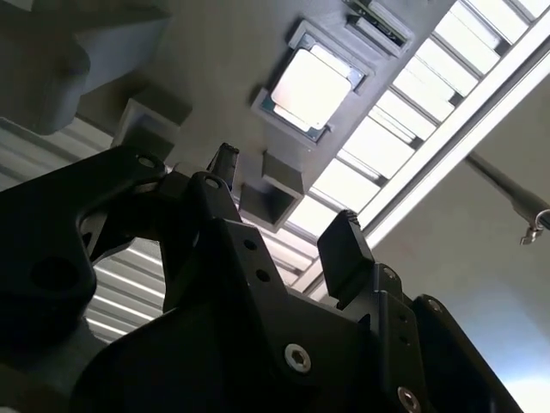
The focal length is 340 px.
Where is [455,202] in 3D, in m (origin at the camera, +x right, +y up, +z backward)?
(0.684, 0.013, -1.280)

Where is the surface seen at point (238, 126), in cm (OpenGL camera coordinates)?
(-2.6, 5.8, -24.7)

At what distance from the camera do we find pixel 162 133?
249mm

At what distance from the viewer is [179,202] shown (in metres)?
0.100

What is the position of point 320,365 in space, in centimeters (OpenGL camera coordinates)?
(0.9, -3.1, -6.5)

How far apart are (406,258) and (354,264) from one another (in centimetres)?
141.2

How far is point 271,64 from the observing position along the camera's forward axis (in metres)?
0.225

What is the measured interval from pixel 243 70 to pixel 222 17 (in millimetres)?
34

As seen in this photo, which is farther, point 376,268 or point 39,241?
point 376,268

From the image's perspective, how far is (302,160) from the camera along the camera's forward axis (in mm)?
262

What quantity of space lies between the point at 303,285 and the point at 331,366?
0.272 metres

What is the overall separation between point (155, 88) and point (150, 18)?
0.056 m

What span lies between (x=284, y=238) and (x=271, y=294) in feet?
0.775

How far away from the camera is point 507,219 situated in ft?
4.360

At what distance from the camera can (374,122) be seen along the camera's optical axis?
0.833 ft

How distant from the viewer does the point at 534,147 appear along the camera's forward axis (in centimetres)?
115.7

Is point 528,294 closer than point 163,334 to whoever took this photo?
No

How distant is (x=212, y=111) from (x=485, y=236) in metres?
1.456

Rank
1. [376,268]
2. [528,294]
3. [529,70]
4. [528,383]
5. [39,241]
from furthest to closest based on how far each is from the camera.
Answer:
[528,383] > [528,294] > [529,70] > [376,268] > [39,241]

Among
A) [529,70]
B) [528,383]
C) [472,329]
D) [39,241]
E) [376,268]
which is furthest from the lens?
[528,383]

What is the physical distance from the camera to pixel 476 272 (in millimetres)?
1477

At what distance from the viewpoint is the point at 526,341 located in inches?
69.16

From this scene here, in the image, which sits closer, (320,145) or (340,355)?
(340,355)
